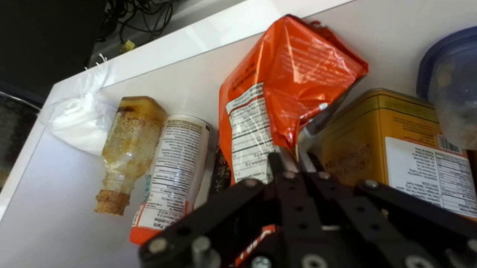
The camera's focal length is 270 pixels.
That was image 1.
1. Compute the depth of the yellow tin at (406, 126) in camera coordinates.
Roughly 7.9 in
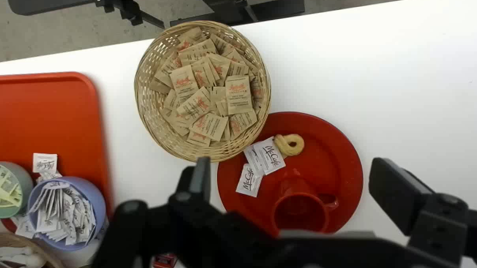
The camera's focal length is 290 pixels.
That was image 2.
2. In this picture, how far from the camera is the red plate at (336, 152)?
Roughly 19.9 in
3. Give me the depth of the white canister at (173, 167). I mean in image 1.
Roughly 10.9 in
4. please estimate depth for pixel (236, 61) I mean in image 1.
Roughly 8.1 in
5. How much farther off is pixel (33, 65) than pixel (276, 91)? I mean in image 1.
Roughly 8.4 in
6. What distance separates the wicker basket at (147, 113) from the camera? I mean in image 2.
Roughly 18.6 in
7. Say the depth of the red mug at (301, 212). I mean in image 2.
Roughly 21.6 in
